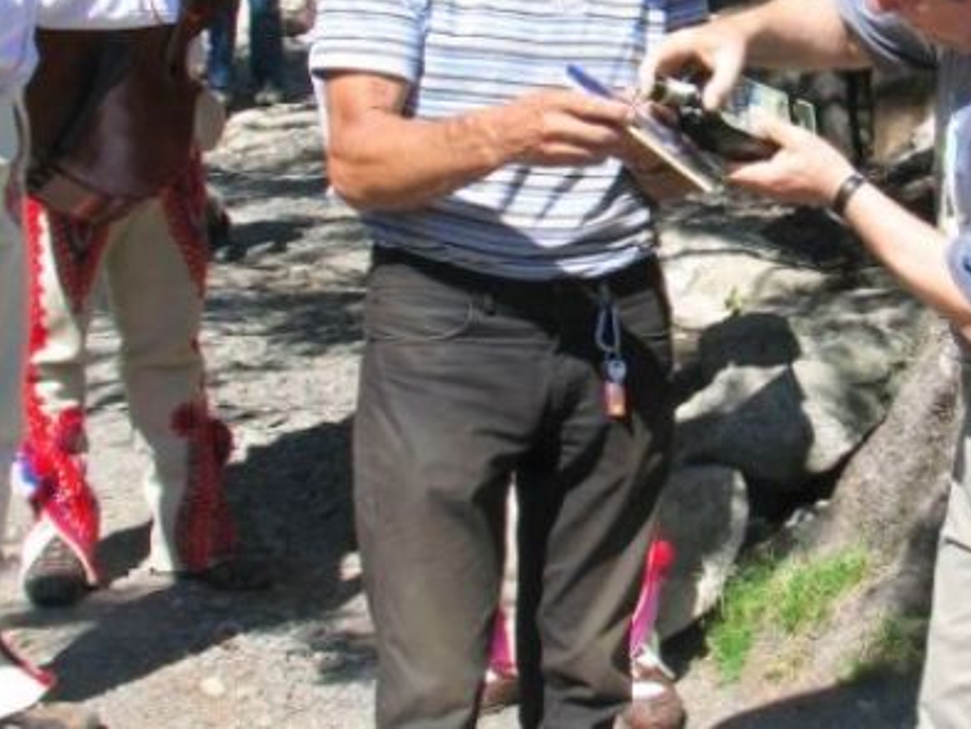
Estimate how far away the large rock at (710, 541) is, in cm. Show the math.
Endpoints: (689, 466), (682, 633)
True size ≈ 34.0 cm
Apparent size = √((689 − 682)² + (633 − 466)²) = 167 px
Focal length ≈ 2420 px
Depth = focal length × true size / apparent size = 2420 × 34.0 / 167 = 492.7 cm
